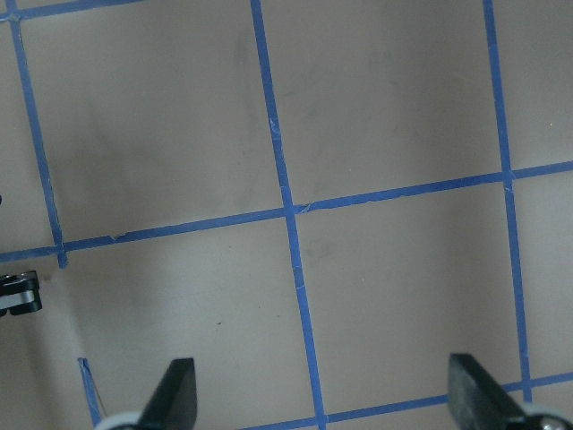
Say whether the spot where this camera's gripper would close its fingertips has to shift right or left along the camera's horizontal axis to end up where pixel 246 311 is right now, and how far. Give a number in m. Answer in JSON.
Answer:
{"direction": "left", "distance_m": 0.057}

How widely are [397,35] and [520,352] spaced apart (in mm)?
376

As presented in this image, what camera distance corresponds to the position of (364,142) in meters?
0.441

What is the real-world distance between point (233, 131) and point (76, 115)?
0.161 m

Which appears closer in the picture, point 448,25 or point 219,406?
point 448,25

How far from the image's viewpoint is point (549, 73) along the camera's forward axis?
0.440m

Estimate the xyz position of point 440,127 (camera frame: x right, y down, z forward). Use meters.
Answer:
(0.162, -0.093, 0.442)

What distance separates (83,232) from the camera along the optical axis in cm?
44.1

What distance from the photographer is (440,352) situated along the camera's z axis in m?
0.468

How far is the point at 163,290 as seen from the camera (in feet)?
1.478

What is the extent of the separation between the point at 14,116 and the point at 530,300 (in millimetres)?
588

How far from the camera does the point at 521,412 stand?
111 mm

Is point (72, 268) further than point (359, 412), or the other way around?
point (359, 412)

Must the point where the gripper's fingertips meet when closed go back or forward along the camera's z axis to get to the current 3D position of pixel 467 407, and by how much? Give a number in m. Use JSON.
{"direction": "back", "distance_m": 0.031}

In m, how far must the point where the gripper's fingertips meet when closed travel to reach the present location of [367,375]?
0.341

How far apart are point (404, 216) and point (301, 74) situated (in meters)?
0.186

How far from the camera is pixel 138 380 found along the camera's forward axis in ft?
1.509

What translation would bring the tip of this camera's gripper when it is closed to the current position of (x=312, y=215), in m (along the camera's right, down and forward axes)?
(0.014, -0.057, 0.287)

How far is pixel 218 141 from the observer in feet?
1.430

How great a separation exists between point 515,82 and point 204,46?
32.8cm

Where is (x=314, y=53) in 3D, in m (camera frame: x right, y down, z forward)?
(0.027, -0.167, 0.430)

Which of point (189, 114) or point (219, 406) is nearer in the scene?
point (189, 114)

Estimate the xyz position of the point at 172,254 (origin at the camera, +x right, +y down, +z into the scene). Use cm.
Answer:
(-12.4, 4.3, 44.7)

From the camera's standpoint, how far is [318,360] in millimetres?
465

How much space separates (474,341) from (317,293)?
0.615ft
